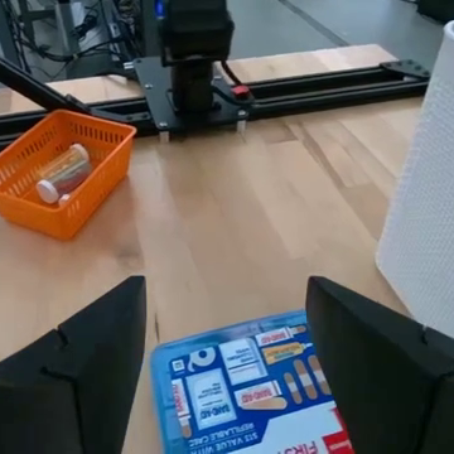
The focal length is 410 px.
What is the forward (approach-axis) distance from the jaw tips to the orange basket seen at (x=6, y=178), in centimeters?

33.2

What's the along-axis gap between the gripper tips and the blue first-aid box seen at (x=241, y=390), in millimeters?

122

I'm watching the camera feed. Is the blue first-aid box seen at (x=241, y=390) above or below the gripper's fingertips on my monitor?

below

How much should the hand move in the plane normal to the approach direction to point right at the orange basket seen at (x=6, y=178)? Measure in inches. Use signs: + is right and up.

(-8.4, -2.0)

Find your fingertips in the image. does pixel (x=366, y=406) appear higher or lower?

lower

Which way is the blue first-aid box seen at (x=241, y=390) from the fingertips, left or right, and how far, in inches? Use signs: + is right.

0.8

